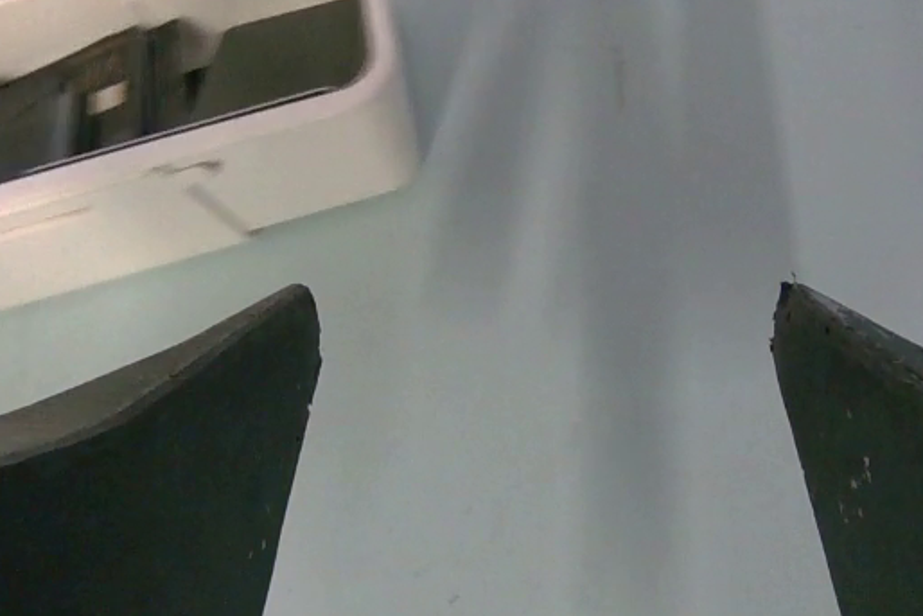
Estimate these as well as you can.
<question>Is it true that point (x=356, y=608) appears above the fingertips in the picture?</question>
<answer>no</answer>
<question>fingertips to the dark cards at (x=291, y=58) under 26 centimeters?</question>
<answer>yes</answer>
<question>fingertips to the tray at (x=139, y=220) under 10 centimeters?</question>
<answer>no</answer>
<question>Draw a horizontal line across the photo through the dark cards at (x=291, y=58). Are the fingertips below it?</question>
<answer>yes</answer>
